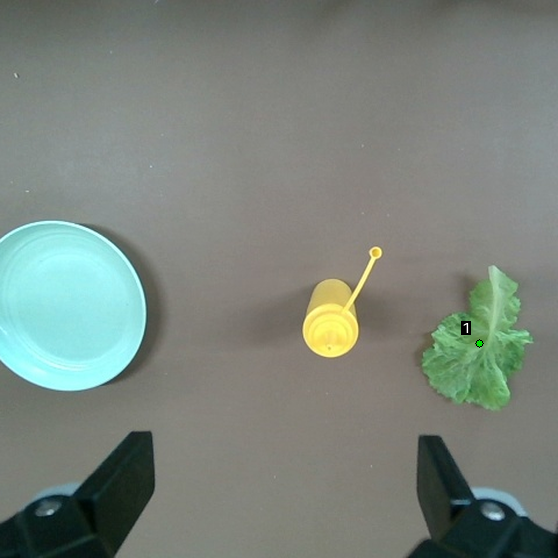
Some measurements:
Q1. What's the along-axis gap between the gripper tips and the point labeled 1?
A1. 33.9 cm.

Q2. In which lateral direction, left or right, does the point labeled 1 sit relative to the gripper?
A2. Right.

